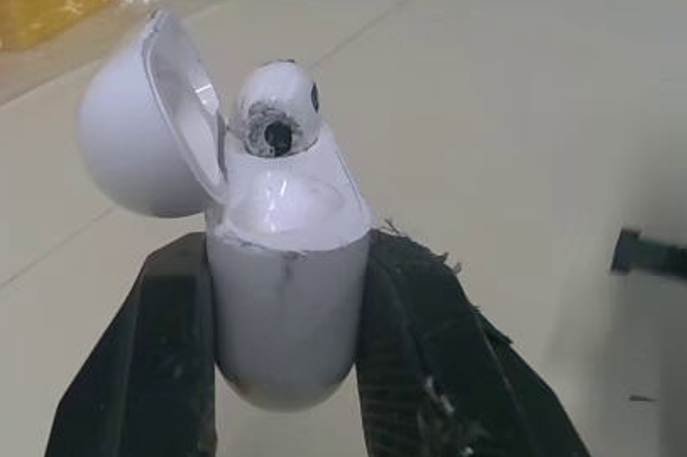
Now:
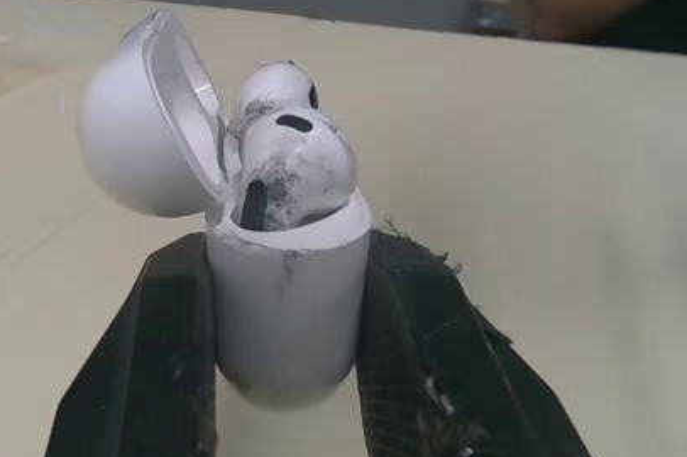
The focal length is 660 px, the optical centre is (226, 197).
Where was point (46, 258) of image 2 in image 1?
hidden
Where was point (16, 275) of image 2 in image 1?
hidden
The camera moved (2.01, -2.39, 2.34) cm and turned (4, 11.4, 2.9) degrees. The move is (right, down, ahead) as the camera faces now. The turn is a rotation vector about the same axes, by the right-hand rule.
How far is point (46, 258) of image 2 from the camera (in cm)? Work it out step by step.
In image 1: hidden, so can't triangulate
Estimated depth ≈ 30.6 cm
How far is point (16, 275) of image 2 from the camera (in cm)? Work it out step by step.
In image 1: hidden, so can't triangulate
Estimated depth ≈ 29.4 cm
